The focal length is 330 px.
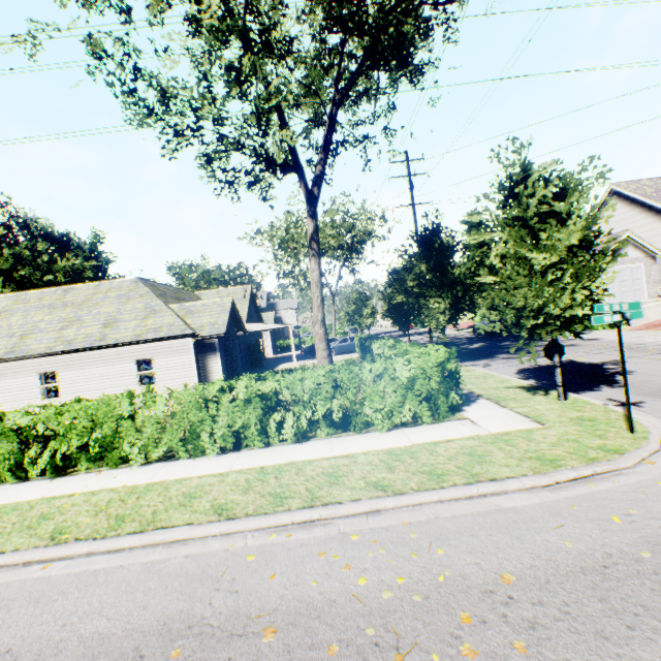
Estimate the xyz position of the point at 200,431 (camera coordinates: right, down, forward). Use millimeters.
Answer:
(-3196, 2483, 8148)

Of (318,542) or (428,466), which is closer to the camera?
(318,542)

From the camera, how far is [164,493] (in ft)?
21.0

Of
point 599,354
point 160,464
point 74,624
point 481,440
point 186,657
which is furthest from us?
point 599,354

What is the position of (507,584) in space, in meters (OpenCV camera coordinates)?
(1.82, 2.61, 3.40)

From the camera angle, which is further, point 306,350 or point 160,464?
point 306,350

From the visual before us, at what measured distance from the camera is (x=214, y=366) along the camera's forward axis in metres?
17.9

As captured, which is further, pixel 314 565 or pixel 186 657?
pixel 314 565

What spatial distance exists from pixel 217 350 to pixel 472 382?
12.7 m

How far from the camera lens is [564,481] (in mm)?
5113

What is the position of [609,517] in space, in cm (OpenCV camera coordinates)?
(354, 238, 419)

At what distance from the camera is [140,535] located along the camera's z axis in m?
5.04

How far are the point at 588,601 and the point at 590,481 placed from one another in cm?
247

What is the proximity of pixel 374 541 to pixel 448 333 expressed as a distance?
128 ft

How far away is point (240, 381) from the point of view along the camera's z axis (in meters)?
8.27

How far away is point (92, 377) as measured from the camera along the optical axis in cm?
1727

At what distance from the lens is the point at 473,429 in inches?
297

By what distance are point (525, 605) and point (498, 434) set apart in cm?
429

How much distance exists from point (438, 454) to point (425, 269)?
11.5m

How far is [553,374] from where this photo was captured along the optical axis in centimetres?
1216

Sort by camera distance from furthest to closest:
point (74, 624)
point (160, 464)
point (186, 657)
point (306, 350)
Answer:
point (306, 350)
point (160, 464)
point (74, 624)
point (186, 657)

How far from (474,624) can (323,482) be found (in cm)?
324

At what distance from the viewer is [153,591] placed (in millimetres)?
3998
